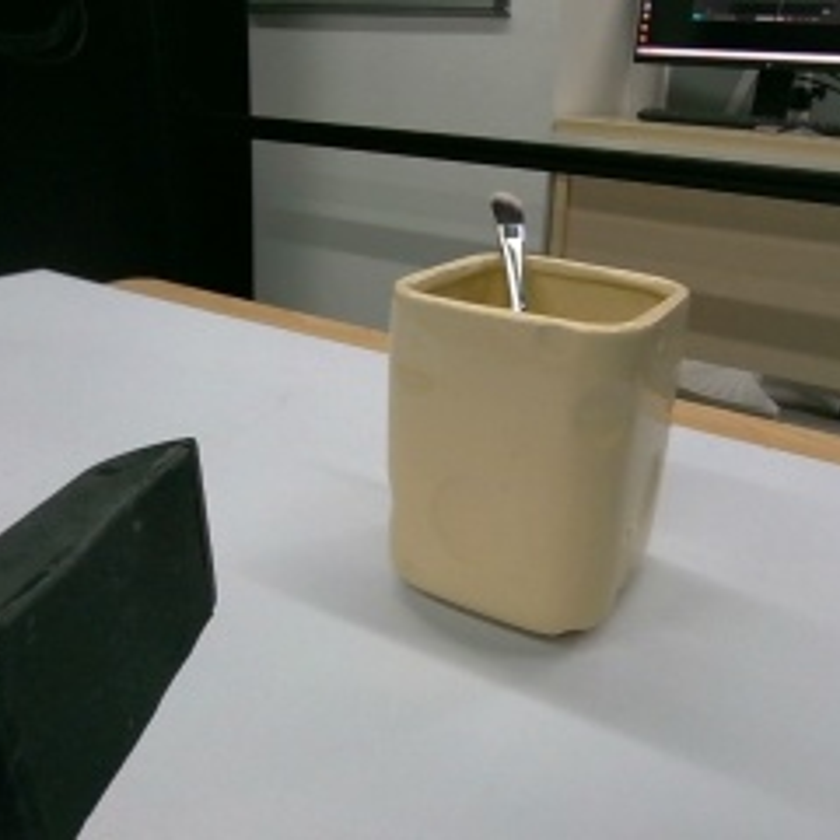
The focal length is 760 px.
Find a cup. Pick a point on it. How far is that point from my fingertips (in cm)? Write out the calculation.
Where the fingertips would meet: at (555, 464), depth ≈ 11.2 cm
Cup: at (537, 435), depth ≈ 21.5 cm
Forward = object depth − fingertip depth = 21.5 − 11.2 = 10.3 cm
Right of the fingertips ≈ 0.3 cm
Down from the fingertips ≈ -0.2 cm
Total distance = √(forward² + right² + down²) = √(10.3² + 0.3² + (-0.2)²) = 10.3 cm
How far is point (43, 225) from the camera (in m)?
1.417
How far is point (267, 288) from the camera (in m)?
1.917
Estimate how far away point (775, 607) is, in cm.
27.5
